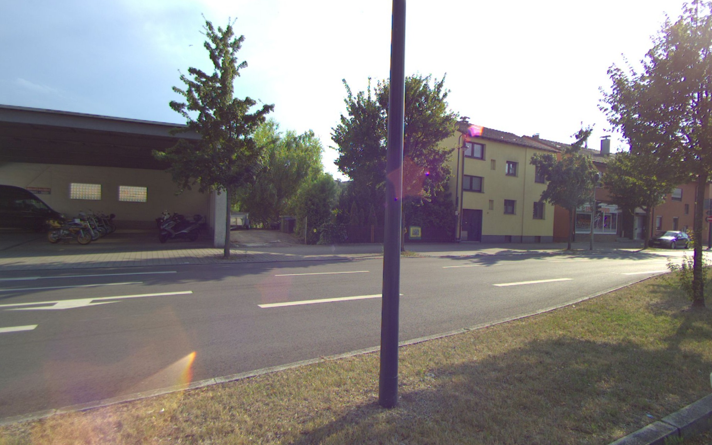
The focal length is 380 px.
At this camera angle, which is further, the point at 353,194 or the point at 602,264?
the point at 353,194

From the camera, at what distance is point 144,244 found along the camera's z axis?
16337 mm

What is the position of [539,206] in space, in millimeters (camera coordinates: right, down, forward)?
(14750, -1225, 30329)

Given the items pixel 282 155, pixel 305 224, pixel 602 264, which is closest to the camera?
pixel 602 264

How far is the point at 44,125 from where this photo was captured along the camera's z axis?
17529mm

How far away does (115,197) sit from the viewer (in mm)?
31944

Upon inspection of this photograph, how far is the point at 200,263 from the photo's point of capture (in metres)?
12.0

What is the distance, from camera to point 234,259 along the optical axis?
1334 cm

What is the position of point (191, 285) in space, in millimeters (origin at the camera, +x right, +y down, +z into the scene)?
(-3447, 1284, 8031)

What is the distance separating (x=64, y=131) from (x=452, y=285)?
18.9 metres

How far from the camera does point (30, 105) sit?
1395cm

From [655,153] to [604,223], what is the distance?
35340mm

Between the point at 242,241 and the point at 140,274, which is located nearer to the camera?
the point at 140,274

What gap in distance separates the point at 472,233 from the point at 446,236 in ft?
6.78

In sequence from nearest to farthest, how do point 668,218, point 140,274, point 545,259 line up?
point 140,274 < point 545,259 < point 668,218

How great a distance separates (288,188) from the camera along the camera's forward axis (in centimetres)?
2836

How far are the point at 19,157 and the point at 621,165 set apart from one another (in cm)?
3387

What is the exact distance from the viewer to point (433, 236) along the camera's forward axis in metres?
26.0

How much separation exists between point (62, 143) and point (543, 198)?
29.8 metres

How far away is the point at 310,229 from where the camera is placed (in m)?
23.1

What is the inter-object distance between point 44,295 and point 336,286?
5.40m

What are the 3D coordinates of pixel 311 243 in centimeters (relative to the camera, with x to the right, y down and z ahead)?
(-231, 102, 1958)

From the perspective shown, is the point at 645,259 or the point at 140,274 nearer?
the point at 140,274
